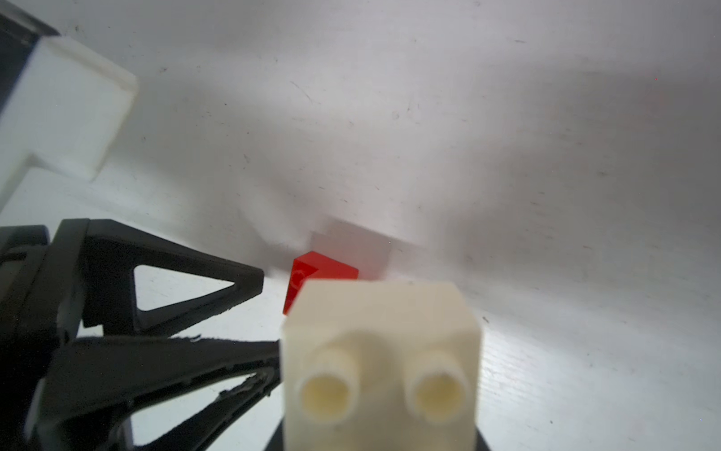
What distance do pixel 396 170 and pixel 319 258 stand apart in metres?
0.06

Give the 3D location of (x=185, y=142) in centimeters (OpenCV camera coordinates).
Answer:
(-11.0, -4.9, 19.4)

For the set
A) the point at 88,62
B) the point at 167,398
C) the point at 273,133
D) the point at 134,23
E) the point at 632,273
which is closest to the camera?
the point at 88,62

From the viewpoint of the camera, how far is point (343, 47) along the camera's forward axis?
0.511ft

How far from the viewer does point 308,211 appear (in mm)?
174

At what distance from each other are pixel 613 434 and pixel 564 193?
4.29 inches

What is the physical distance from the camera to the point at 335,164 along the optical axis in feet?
0.54

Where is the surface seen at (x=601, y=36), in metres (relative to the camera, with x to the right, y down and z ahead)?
(0.103, -0.075, 0.123)

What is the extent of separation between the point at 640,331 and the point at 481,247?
0.250ft

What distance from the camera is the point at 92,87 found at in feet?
0.27

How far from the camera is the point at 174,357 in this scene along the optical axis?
0.351 feet

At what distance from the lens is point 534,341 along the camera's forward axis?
0.15 metres

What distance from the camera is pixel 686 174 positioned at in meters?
0.12

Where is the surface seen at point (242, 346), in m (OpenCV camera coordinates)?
(-0.047, 0.045, 0.124)

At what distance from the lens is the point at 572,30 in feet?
0.41

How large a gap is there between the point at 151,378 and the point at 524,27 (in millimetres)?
192

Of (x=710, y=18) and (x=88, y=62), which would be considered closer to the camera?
(x=88, y=62)

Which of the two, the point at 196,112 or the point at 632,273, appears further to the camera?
the point at 196,112

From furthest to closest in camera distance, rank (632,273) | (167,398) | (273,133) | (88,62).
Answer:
(273,133) > (632,273) > (167,398) > (88,62)

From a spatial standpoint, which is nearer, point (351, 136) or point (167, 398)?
point (167, 398)

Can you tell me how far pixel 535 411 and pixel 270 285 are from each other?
15.7 cm

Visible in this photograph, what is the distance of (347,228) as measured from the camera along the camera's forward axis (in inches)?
6.60

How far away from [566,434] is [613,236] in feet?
0.31
